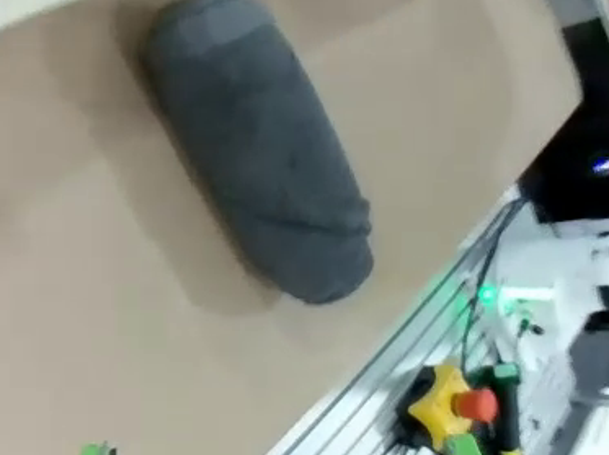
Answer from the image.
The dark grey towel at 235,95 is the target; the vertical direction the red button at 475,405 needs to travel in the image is up.
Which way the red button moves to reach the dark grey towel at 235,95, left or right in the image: left.
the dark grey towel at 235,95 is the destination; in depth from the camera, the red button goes closer
